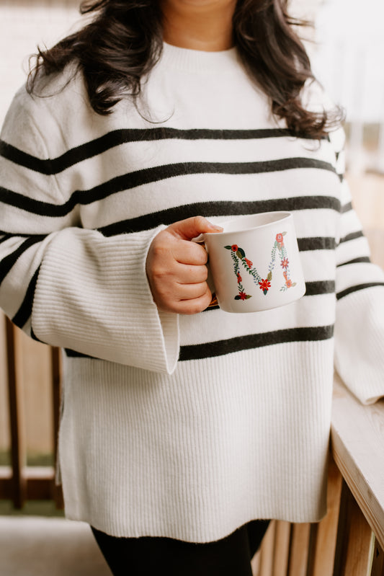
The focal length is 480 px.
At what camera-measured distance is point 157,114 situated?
68 cm

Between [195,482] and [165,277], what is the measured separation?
1.02 ft

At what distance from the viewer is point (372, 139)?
2217mm

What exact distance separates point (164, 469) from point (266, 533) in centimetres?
58

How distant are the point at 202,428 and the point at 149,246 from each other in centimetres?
27

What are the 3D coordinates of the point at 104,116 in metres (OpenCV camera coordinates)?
(-0.12, -0.24, 0.67)

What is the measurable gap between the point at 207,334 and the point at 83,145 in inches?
12.3

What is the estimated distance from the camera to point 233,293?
1.82 feet

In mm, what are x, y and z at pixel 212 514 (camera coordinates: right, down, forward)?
(29, 323, 689)

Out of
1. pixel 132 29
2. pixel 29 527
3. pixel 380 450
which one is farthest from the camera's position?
pixel 29 527

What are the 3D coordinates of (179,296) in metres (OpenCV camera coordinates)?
(-0.01, 0.01, 0.56)

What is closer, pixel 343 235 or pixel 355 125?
pixel 343 235

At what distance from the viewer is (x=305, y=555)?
0.97m

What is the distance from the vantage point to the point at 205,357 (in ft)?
2.17

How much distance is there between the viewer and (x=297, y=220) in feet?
2.32

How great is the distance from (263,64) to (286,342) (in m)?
0.46

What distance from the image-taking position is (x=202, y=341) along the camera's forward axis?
66cm

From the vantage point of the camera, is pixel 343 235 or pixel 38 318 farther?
pixel 343 235

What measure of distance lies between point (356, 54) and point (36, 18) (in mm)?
1363

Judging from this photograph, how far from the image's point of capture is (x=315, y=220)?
713 mm

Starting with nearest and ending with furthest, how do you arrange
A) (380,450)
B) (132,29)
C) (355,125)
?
(380,450), (132,29), (355,125)

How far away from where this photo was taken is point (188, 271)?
548 millimetres

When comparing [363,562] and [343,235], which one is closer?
[363,562]
